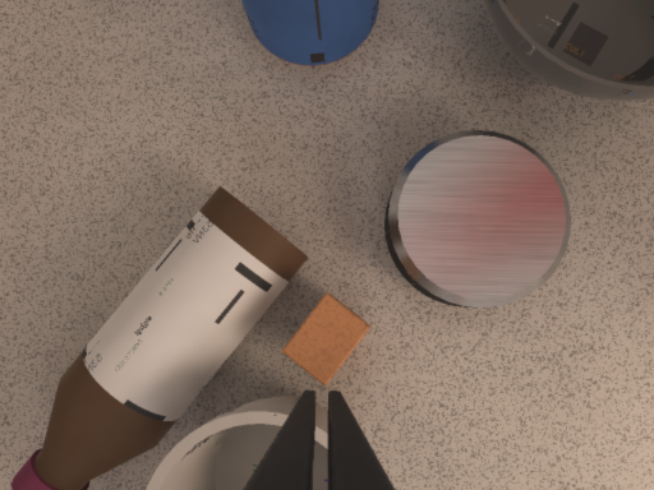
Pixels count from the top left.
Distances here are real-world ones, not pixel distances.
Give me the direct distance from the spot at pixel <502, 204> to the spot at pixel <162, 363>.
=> 16.7 cm
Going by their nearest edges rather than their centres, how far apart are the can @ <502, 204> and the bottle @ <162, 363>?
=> 4.0 cm
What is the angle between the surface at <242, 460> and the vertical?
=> 90 degrees
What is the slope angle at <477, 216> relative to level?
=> 0 degrees
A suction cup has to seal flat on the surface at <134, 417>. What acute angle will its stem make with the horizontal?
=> 56 degrees
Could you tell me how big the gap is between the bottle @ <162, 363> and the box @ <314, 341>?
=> 1.9 cm
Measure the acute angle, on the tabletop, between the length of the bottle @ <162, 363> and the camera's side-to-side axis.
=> 51 degrees
